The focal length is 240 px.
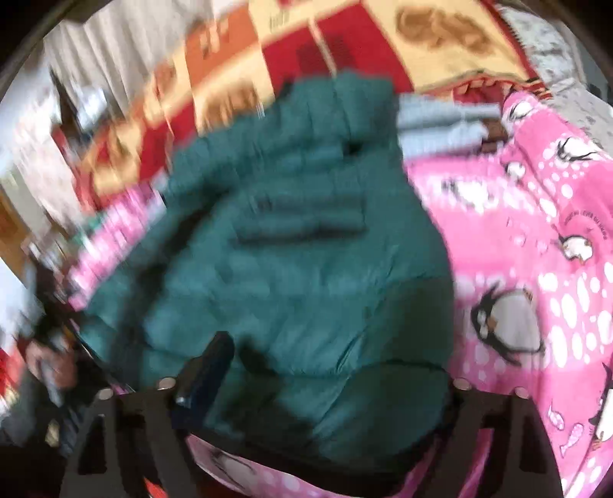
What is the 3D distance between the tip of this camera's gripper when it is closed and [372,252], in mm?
60

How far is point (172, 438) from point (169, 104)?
878mm

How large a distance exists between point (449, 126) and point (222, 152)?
0.345m

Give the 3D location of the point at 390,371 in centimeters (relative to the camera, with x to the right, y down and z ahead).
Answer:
(3.1, 3.8, 8.0)

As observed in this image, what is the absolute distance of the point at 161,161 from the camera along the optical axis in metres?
0.591

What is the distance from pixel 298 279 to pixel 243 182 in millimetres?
209

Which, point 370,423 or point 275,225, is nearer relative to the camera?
point 370,423

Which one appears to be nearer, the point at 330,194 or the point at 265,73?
the point at 330,194

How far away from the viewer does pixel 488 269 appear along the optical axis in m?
0.123

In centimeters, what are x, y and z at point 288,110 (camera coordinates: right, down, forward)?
(-3.1, -24.8, 30.5)

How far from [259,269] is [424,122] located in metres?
0.342

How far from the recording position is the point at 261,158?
0.942ft

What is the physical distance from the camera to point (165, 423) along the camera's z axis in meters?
0.050

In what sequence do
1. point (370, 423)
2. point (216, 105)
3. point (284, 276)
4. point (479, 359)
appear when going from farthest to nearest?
point (216, 105) > point (284, 276) > point (479, 359) > point (370, 423)

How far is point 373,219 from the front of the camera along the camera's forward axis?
158mm

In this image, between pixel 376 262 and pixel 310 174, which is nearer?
pixel 376 262

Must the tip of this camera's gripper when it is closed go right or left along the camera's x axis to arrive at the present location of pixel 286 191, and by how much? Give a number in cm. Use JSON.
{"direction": "left", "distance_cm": 2.3}

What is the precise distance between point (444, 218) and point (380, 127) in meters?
0.178

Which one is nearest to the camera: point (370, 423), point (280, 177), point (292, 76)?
point (370, 423)

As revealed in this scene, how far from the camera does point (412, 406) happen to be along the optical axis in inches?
2.58

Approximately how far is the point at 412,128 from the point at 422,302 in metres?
0.338

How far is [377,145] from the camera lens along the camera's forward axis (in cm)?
26.0

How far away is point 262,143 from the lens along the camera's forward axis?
0.942 ft

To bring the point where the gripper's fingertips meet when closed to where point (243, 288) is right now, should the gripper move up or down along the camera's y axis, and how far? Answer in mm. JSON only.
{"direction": "up", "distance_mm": 25}

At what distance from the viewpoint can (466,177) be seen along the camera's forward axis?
0.202 metres

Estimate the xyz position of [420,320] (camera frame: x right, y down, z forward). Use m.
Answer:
(0.049, 0.021, 0.094)

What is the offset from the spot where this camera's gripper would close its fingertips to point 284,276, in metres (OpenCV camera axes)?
(-0.016, -0.033, 0.017)
